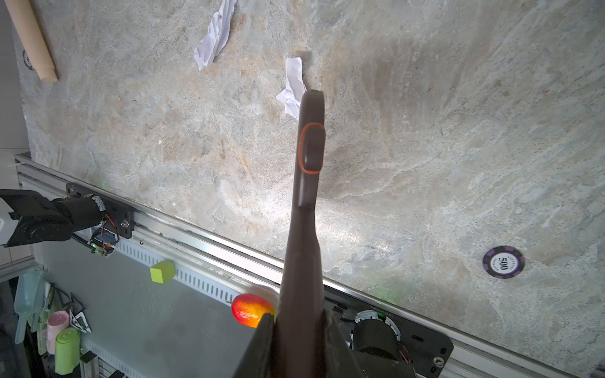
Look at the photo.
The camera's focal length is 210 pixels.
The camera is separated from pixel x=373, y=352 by 26.5 centimeters.
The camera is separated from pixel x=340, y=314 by 33.1 centimeters.
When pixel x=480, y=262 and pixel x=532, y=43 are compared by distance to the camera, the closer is pixel x=532, y=43.
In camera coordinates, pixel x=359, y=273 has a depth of 32.6 centimeters.
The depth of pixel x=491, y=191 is 25.2 centimeters.
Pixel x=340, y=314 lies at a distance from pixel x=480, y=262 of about 19.8 centimeters.
